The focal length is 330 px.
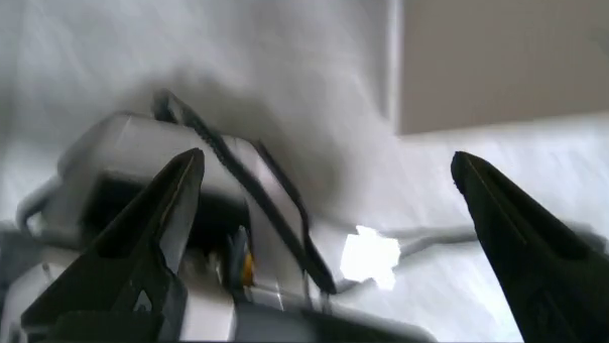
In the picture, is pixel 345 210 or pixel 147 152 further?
pixel 345 210

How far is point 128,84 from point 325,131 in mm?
479

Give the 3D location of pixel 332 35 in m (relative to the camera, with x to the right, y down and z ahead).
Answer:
(0.063, -0.305, 0.738)

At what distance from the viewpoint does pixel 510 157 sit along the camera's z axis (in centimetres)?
73.6

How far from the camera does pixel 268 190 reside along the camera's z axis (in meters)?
0.524

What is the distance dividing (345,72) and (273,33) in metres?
0.185

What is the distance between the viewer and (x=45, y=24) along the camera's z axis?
777 millimetres

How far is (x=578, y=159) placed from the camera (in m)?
0.728

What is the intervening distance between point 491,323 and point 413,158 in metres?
0.445

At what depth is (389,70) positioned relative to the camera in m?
0.733

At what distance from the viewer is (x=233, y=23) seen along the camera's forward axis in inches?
29.62

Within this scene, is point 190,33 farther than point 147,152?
Yes

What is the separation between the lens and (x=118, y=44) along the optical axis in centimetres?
77.3

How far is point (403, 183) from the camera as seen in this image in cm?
75.1

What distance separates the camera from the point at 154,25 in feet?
2.507

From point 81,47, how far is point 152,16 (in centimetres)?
19.0

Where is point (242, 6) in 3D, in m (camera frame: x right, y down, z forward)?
(-0.141, -0.377, 0.748)

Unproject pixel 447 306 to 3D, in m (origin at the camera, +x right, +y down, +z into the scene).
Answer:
(0.341, 0.322, 0.788)

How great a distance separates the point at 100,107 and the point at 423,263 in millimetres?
853

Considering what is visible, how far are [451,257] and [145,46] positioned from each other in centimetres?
86.7

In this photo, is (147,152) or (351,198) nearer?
(147,152)
